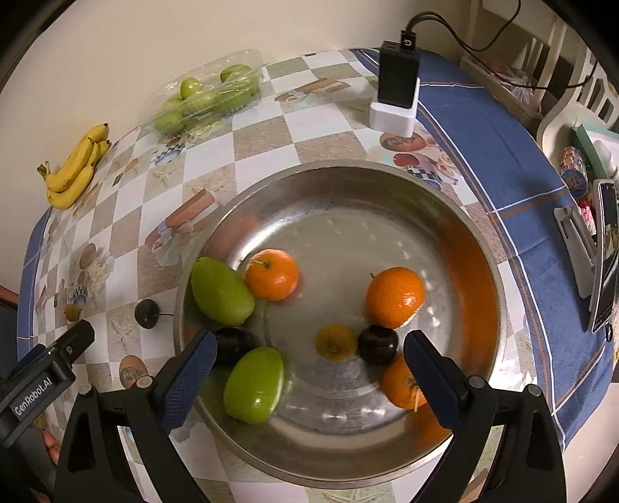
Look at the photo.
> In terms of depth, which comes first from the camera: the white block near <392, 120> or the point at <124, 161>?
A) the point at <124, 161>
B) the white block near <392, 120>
B)
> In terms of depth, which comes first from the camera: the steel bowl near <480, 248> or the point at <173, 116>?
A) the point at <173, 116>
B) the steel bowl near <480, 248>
B)
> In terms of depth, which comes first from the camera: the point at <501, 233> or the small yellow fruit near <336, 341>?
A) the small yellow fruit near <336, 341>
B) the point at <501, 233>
A)
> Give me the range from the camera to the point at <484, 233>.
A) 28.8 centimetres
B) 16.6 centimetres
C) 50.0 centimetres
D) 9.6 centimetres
B)
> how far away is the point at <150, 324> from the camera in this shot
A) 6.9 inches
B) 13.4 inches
A)
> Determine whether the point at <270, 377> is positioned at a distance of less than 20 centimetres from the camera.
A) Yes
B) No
A)
